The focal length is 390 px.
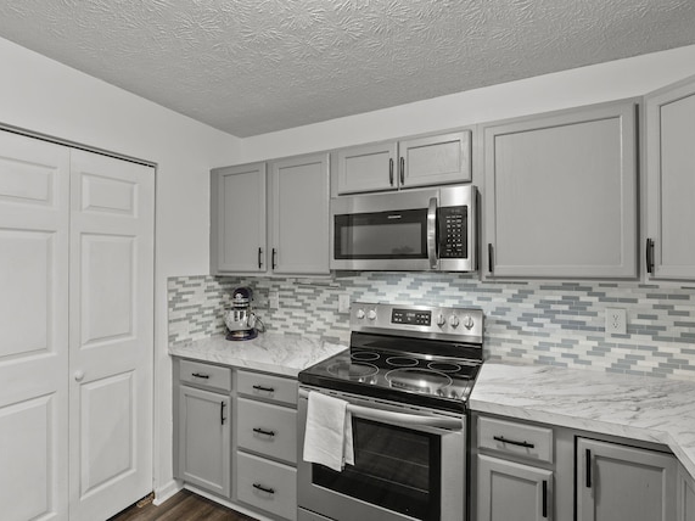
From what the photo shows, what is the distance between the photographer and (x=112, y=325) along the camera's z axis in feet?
6.97

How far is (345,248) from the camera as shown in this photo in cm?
221

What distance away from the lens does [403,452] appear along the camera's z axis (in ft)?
5.59

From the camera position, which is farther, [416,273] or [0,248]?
[416,273]

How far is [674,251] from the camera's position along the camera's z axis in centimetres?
149

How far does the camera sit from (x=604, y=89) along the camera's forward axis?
1913 mm

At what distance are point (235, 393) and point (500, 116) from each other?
2125 millimetres

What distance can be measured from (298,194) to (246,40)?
36.1 inches

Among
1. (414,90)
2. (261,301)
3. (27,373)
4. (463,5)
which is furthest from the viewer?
(261,301)

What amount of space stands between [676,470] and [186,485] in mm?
2505

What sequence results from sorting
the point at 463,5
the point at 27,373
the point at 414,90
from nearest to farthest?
1. the point at 463,5
2. the point at 27,373
3. the point at 414,90

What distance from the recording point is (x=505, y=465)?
155cm

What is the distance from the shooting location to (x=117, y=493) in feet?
7.08

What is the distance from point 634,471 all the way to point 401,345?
118cm

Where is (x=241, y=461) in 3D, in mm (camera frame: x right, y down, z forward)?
(-600, 1139, 2195)

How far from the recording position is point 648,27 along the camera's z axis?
5.26 ft

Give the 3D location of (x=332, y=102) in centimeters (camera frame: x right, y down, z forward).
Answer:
(-9, -94, 233)

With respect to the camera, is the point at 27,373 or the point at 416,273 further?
the point at 416,273

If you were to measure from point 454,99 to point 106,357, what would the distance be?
7.88ft

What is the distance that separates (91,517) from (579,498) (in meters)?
2.32

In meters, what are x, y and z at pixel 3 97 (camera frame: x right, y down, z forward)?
(-1.48, -0.70, 1.64)

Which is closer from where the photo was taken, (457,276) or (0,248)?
(0,248)

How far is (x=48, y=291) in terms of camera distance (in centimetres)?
182
